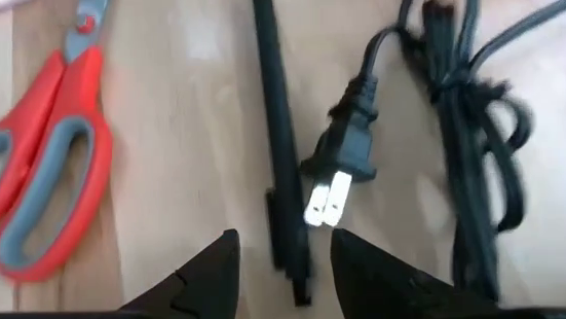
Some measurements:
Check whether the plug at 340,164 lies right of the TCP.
yes

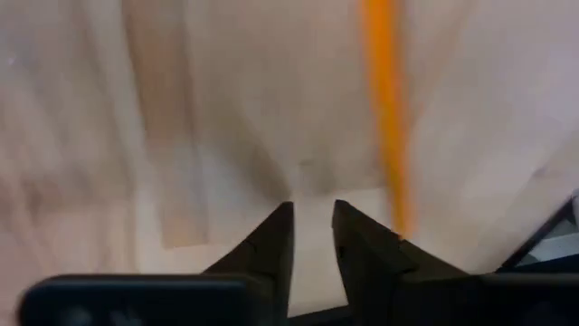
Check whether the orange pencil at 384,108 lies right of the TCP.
yes

